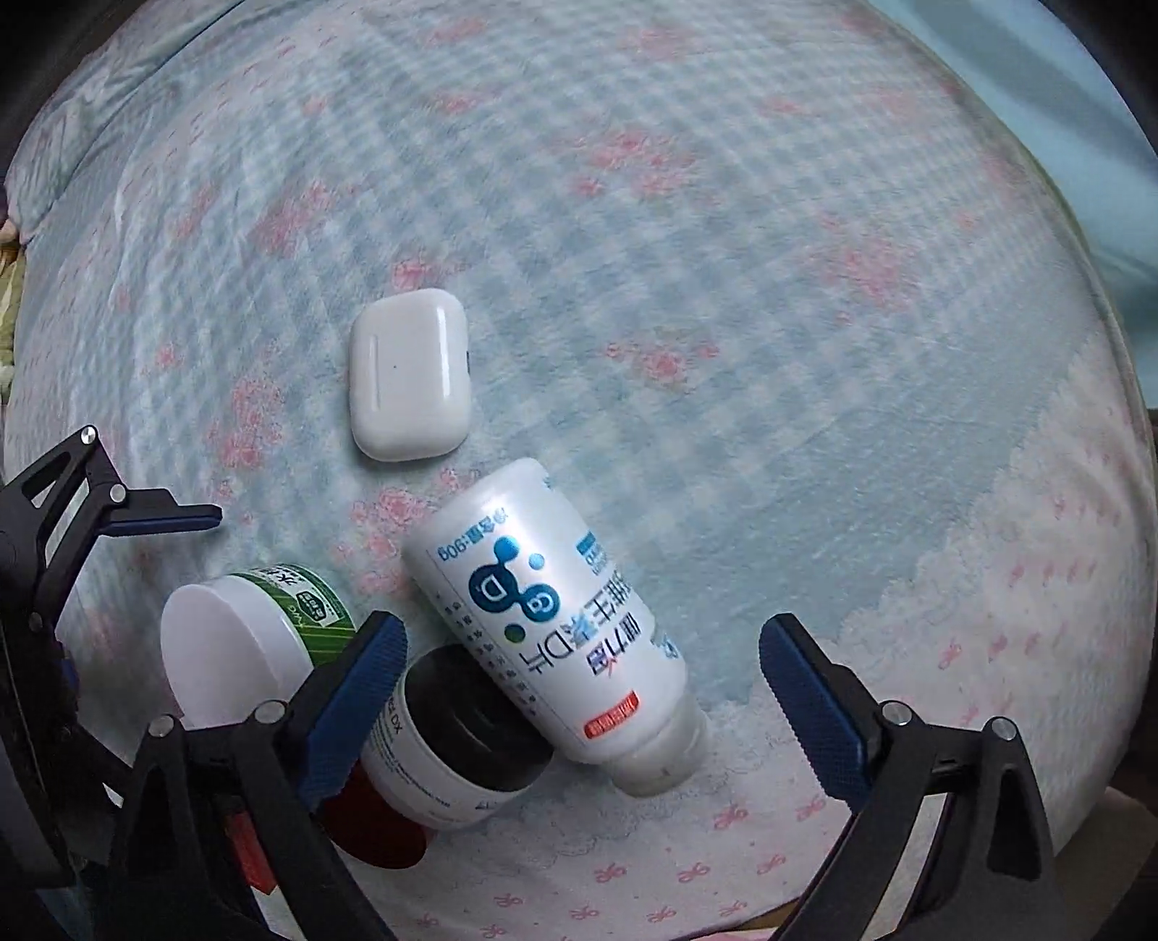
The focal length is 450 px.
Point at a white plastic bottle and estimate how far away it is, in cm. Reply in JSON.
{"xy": [508, 560], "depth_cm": 10.3}
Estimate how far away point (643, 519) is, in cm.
14.6
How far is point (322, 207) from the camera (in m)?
0.146
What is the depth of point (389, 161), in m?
0.144
